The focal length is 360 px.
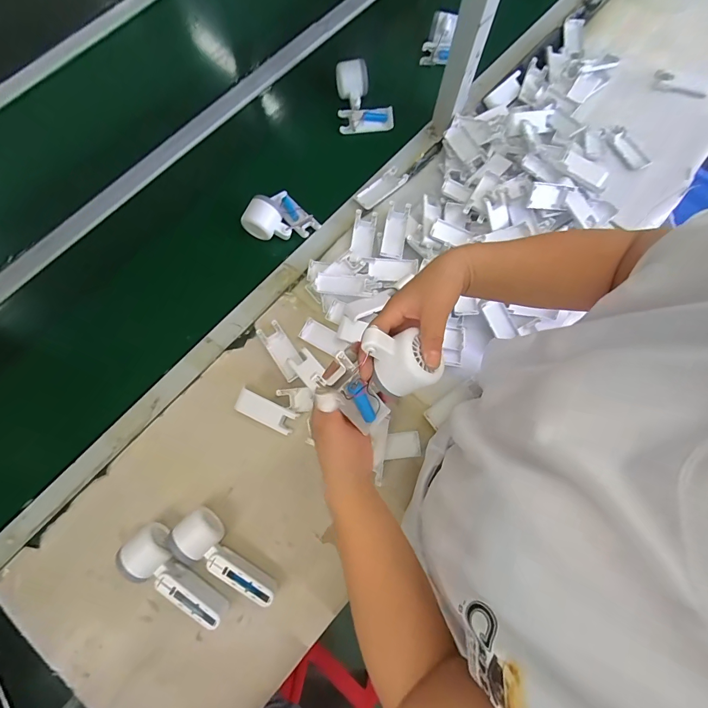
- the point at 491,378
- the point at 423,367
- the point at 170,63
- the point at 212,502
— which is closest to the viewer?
the point at 423,367

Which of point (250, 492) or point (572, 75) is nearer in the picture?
point (250, 492)

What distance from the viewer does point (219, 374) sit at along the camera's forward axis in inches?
23.44

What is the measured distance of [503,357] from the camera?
39.2cm

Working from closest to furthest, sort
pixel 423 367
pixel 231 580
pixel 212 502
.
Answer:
pixel 423 367 < pixel 231 580 < pixel 212 502

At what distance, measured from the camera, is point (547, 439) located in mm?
253

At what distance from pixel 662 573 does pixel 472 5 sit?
0.68m

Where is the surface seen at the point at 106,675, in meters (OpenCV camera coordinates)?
(-0.341, 0.443, 0.494)

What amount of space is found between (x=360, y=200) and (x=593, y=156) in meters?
0.43

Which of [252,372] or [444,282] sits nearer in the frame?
[444,282]

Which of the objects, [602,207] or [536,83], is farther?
[536,83]

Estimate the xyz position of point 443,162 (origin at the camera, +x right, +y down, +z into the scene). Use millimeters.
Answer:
(167, -359, 673)

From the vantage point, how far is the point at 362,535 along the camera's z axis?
33.1 centimetres

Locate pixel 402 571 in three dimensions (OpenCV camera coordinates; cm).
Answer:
(4.4, 19.9, 32.8)

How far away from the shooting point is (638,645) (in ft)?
0.49

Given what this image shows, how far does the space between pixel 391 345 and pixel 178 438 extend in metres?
0.42

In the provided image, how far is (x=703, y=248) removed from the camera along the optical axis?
24.6 cm

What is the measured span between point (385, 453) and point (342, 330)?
206 millimetres

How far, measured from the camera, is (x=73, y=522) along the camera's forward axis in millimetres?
532

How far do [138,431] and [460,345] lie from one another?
0.53 metres

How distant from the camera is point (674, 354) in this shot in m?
0.22

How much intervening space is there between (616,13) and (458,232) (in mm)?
646

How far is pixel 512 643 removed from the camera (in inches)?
7.64
